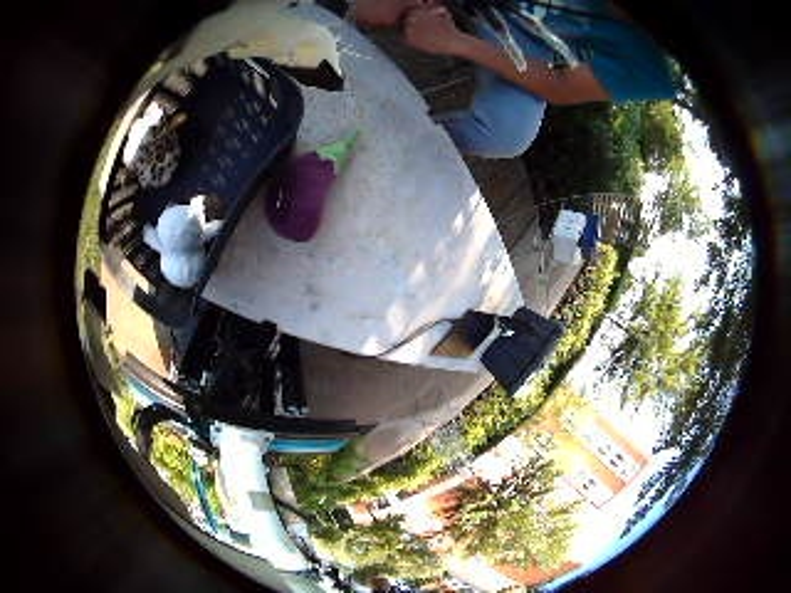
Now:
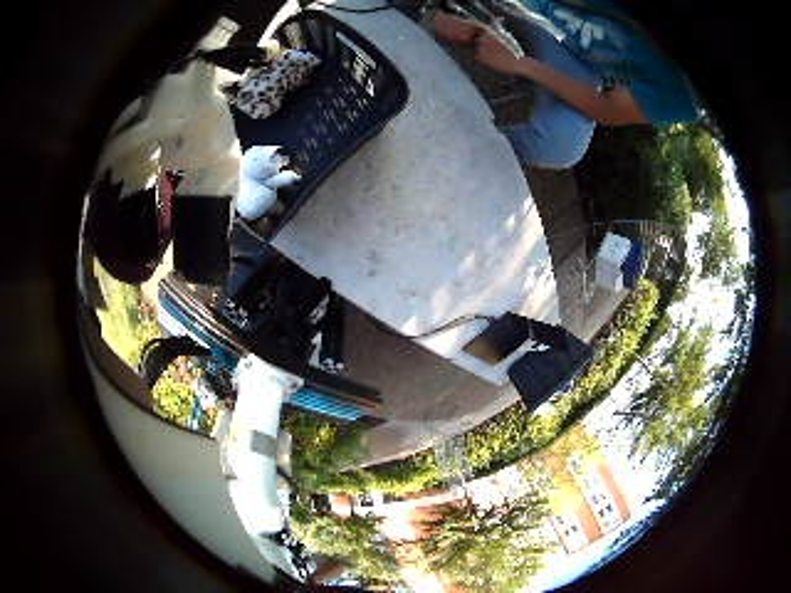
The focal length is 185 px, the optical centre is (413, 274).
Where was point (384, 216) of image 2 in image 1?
[314, 245]
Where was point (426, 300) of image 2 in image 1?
[380, 319]
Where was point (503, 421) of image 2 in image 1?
[488, 397]
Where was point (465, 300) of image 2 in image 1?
[423, 309]
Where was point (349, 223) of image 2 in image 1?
[277, 261]
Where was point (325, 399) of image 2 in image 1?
[300, 442]
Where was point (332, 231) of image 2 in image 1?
[261, 272]
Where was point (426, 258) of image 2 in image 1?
[371, 279]
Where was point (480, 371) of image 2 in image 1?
[454, 366]
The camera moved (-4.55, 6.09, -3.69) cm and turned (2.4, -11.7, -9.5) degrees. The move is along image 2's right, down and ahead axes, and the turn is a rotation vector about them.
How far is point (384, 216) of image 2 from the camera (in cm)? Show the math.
Same point in image 1: (314, 245)
Lens distortion: too large to triangulate
Depth ≈ 39.4 cm
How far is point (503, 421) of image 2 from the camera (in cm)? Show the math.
Same point in image 1: (488, 397)
Lens distortion: too large to triangulate
Depth ≈ 319.4 cm
